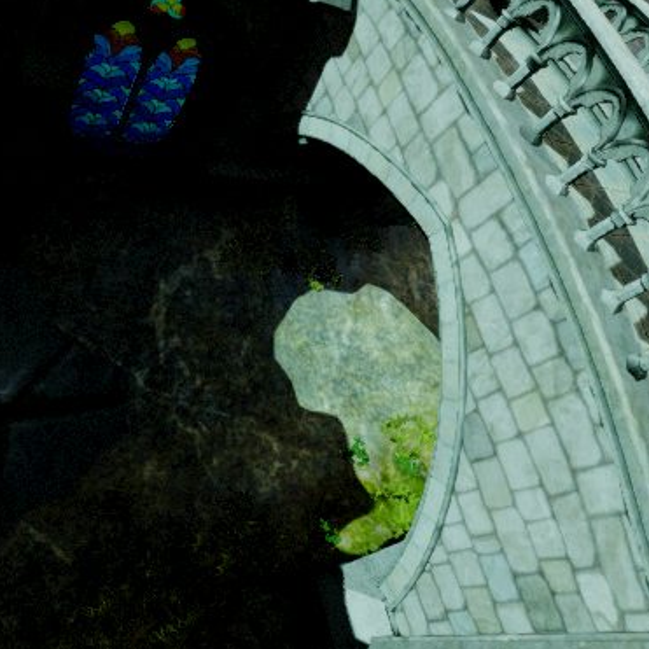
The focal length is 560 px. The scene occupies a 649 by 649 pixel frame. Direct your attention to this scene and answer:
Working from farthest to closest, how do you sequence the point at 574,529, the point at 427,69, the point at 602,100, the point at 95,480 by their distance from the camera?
the point at 95,480
the point at 427,69
the point at 574,529
the point at 602,100

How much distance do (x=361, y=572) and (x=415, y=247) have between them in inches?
369

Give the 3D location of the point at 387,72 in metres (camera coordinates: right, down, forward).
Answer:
(0.86, -3.46, 7.48)

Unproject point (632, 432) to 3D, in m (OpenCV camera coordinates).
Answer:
(2.79, 0.97, 5.12)

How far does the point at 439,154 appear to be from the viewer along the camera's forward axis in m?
6.85

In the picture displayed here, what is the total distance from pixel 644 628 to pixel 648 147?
14.6 feet

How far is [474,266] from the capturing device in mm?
6554

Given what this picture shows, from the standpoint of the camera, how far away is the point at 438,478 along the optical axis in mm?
7238

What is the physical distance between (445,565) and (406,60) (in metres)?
6.55

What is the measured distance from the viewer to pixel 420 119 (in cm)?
706

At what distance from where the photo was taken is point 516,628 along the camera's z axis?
647 cm

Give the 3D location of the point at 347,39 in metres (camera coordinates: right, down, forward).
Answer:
(0.34, -4.25, 8.10)

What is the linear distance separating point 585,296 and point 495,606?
12.5ft

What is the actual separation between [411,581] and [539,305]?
13.7ft

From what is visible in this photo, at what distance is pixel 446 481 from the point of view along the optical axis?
712 centimetres

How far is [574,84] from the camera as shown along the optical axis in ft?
18.5

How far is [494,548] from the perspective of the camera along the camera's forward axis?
663 cm

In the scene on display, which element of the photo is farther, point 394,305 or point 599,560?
point 394,305

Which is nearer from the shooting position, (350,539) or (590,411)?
(590,411)

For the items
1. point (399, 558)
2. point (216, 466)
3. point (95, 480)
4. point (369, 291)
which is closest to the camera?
point (399, 558)

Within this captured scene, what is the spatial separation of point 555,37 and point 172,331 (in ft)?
25.6

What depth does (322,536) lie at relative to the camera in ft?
32.9

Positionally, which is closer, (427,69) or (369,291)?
(427,69)
